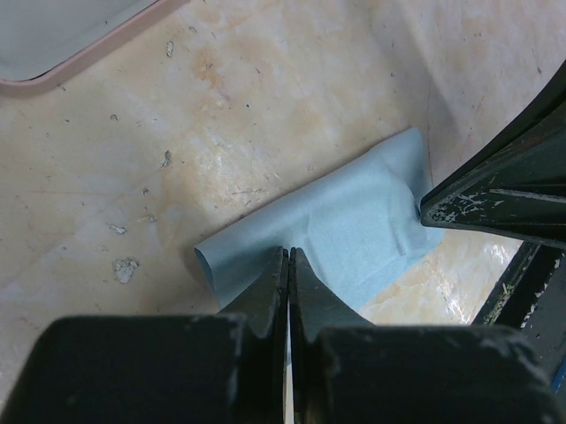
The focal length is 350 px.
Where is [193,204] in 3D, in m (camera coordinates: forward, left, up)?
(0.136, 0.037, 0.003)

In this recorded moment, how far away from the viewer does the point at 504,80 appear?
24.1cm

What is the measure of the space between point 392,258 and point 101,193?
0.458 ft

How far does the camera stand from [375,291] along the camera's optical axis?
0.586ft

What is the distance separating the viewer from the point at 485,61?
0.755 ft

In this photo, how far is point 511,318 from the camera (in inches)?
9.78

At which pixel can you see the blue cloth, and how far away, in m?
[345, 230], 0.167 m

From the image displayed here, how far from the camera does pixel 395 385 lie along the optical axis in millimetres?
30

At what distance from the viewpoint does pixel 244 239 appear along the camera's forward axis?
140mm

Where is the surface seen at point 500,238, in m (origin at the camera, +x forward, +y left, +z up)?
(0.235, -0.146, -0.018)

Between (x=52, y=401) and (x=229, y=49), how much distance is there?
5.60 inches

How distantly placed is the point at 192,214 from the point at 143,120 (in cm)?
3.9

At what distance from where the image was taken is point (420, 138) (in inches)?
7.60

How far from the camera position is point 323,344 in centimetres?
3.4

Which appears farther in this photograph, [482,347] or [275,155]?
[275,155]

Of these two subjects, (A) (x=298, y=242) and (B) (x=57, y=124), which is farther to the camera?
(A) (x=298, y=242)

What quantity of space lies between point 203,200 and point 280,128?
1.88 inches

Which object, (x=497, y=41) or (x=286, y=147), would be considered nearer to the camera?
(x=286, y=147)
